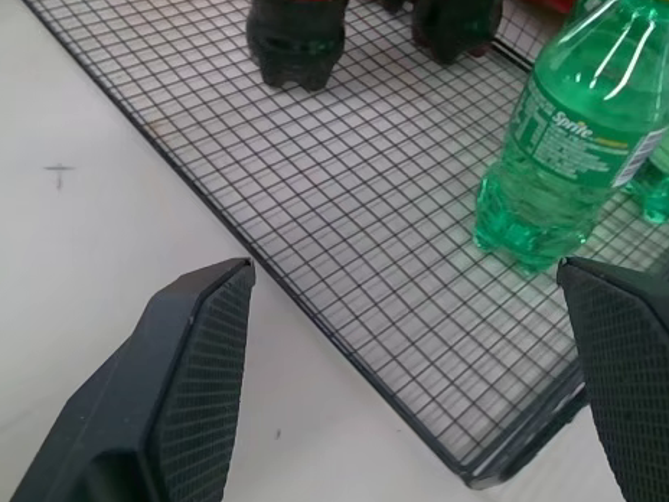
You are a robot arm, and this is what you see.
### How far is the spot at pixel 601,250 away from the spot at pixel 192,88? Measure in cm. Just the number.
26.7

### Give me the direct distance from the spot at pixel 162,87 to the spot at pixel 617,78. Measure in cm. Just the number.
25.9

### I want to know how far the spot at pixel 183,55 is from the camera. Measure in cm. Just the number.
37.5

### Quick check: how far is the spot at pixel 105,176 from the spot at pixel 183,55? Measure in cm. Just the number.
11.5

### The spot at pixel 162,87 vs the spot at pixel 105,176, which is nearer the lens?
spot at pixel 105,176

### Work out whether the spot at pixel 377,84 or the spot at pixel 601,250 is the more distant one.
spot at pixel 377,84

